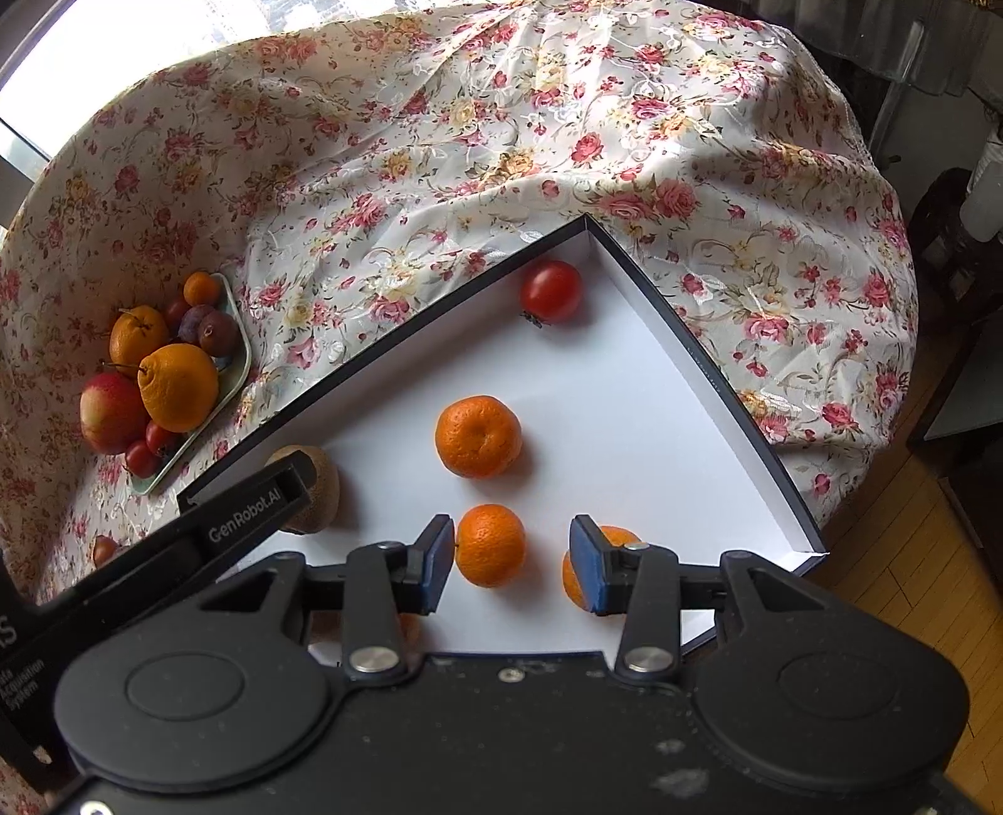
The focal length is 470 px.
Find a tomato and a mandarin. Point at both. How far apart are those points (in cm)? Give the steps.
Tomato: at (552, 292), depth ≈ 24.4 cm
Mandarin: at (491, 546), depth ≈ 19.8 cm
Gap in the image plane ≈ 12.6 cm
Depth gap = 24.4 − 19.8 = 4.6 cm
Distance = √(gap in the image plane² + depth gap²) = √(12.6² + 4.6²) = 13.4 cm
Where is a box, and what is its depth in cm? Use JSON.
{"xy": [809, 540], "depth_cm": 18.2}
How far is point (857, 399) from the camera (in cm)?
22.3
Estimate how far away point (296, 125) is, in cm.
33.3
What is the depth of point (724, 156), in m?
0.213
